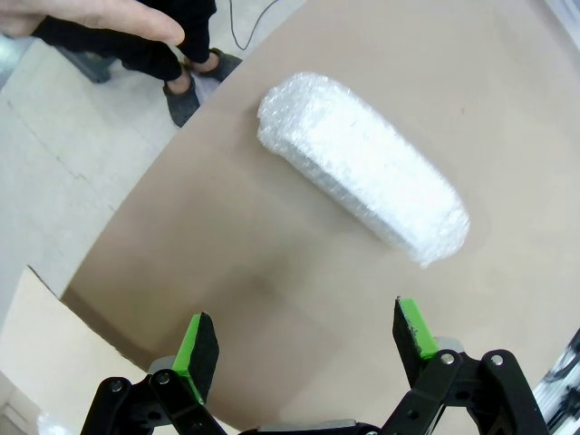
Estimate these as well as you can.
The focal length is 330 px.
**i need the depth for the point at (304,223)
Answer in a sentence.**
The point at (304,223) lies at roughly 11.1 inches from the camera.

**Tell me how far into the scene the point at (79,376) sits, measured from the camera. Tell me briefly.**
The depth of the point at (79,376) is 6.7 inches.

**I want to know how far the point at (545,335) is from the camera. Answer in a sentence.**
The distance from the camera to the point at (545,335) is 13.6 inches.

**what is distance of the point at (513,344) to the camera
Answer in a sentence.**
As far as I can tell, the point at (513,344) is 13.3 inches from the camera.

**i need the depth for the point at (358,23)
Tell me briefly.**
The point at (358,23) is at a depth of 10.2 inches.

**What's the distance from my viewpoint to the point at (24,186)? Tell me briefly.**
The point at (24,186) is at a depth of 41.2 inches.

